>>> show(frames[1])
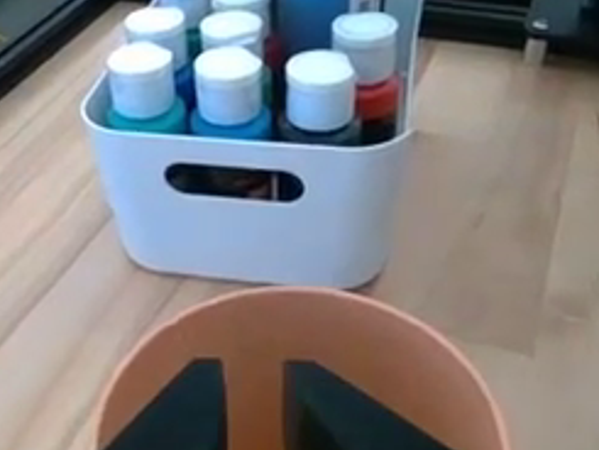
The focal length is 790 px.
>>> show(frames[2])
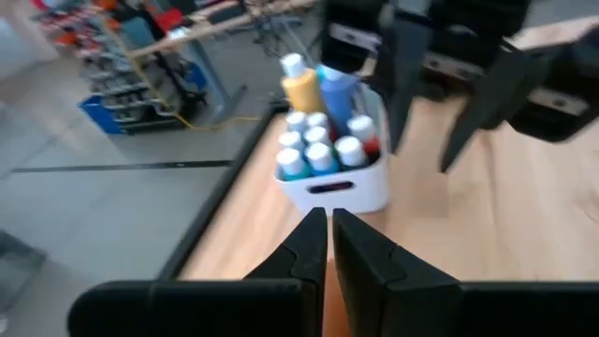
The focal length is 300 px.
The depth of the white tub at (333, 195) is 370 millimetres.
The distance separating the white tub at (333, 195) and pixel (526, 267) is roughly 204 millimetres.
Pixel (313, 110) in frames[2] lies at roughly 426 millimetres from the camera.
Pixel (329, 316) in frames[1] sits 173 millimetres from the camera.
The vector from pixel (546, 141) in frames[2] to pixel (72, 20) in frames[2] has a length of 3192 millimetres.
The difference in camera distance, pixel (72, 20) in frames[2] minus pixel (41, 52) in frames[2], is -2568 millimetres.
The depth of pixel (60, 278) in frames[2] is 1861 millimetres.
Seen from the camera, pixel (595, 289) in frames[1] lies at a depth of 368 millimetres.
